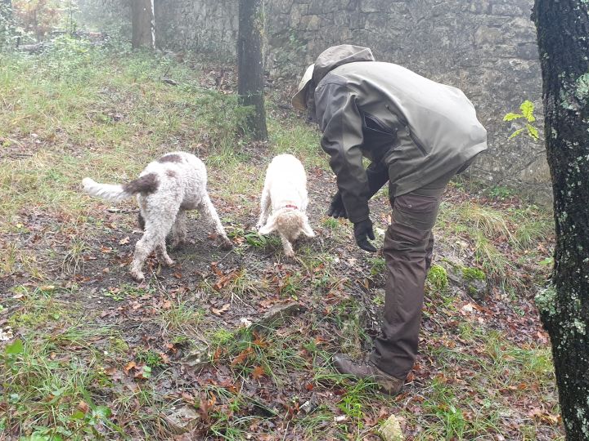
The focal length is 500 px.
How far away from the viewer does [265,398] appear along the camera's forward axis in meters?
3.60

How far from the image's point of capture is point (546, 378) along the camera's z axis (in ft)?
13.5

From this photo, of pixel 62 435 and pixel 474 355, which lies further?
pixel 474 355

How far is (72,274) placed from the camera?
14.6 feet

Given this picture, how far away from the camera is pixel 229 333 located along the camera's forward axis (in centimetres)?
388

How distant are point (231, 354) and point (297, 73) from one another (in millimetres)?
7996

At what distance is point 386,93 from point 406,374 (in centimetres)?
210

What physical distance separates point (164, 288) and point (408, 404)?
7.39 ft

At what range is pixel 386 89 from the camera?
365 centimetres

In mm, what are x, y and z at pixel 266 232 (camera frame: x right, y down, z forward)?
(-277, 117, 4951)

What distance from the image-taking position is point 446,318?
481 cm

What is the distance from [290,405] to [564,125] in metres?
2.60

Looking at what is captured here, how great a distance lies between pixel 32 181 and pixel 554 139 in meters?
5.63

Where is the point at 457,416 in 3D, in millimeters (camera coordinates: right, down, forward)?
(1165, 1403, 3515)

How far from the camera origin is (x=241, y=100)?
8264 millimetres

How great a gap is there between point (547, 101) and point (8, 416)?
335 centimetres

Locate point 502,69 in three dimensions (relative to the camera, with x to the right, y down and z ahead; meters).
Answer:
(3.29, -2.39, 7.77)

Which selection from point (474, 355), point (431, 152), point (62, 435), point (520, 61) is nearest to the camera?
point (62, 435)

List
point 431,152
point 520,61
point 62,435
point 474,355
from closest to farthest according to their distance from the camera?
point 62,435 < point 431,152 < point 474,355 < point 520,61

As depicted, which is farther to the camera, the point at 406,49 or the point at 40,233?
the point at 406,49

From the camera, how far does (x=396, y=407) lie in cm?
368

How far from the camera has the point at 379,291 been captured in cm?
491

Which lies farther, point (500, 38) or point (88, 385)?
point (500, 38)
